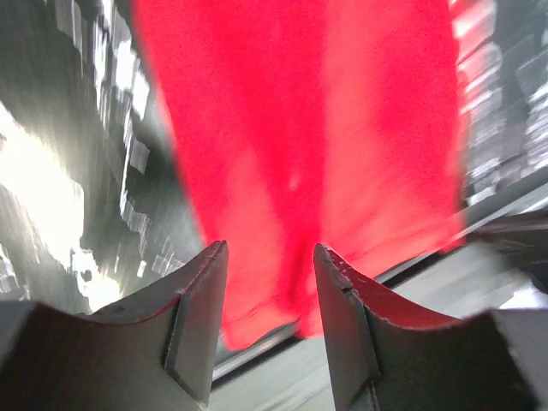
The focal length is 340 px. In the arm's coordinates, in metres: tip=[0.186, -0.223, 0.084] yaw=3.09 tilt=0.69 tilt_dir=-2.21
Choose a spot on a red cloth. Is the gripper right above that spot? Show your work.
Red cloth: pixel (312, 109)
Spot straight below the gripper: (222, 206)
Gap right in the picture ≈ 0.063 m
Gap up in the picture ≈ 0.060 m
Picture right, in the arm's axes = (cos(yaw), sin(yaw)) = (cos(3.09), sin(3.09)) = (-0.999, 0.052)
Picture up, in the arm's axes = (-sin(yaw), cos(yaw)) = (-0.052, -0.999)
Move = gap right × picture right + gap up × picture up = 0.063 × (-0.999, 0.052) + 0.060 × (-0.052, -0.999) = (-0.066, -0.057) m
Goal = tip + move = (0.186, -0.223) + (-0.066, -0.057) = (0.120, -0.280) m
Length of the move = √((-0.066)² + (-0.057)²) = 0.087 m
Lined up (within 0.02 m)? 0.087 ≥ 0.02, so no
